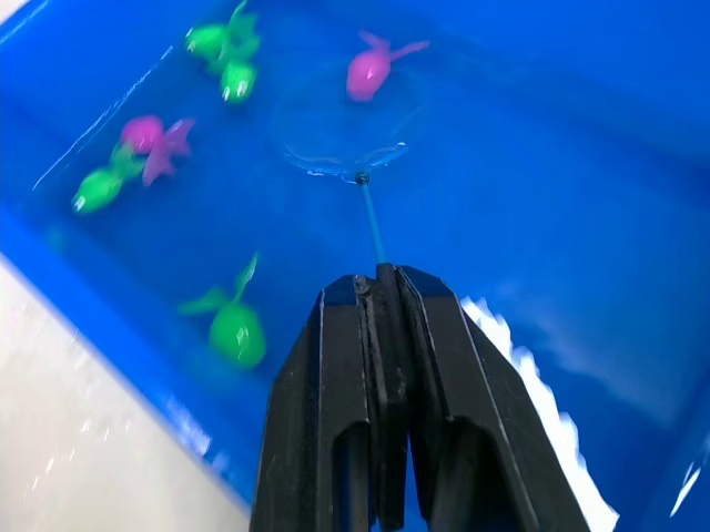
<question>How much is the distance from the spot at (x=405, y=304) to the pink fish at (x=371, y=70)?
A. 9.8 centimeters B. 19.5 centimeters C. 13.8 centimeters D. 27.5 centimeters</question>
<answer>C.</answer>
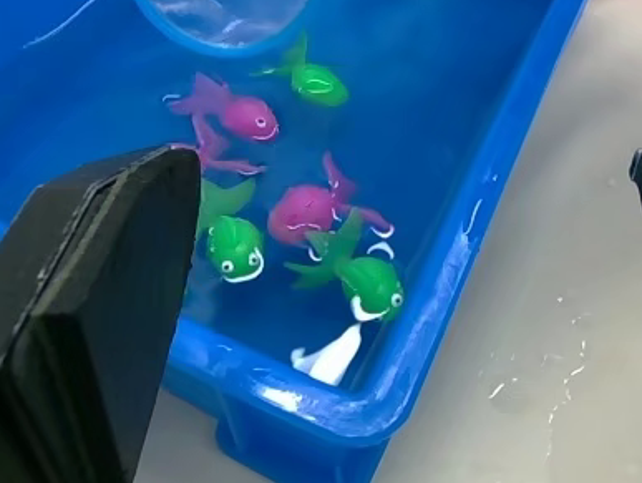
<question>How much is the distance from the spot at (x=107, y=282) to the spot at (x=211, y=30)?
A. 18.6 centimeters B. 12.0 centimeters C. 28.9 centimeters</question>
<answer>A.</answer>
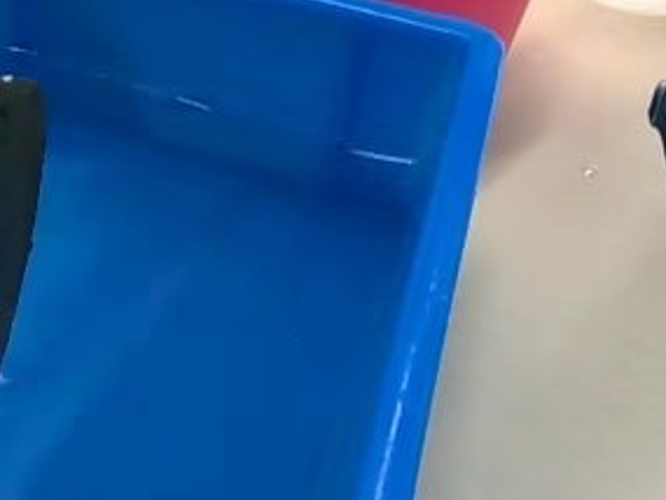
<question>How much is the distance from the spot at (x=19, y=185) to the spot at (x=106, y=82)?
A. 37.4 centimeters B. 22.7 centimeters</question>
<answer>B.</answer>
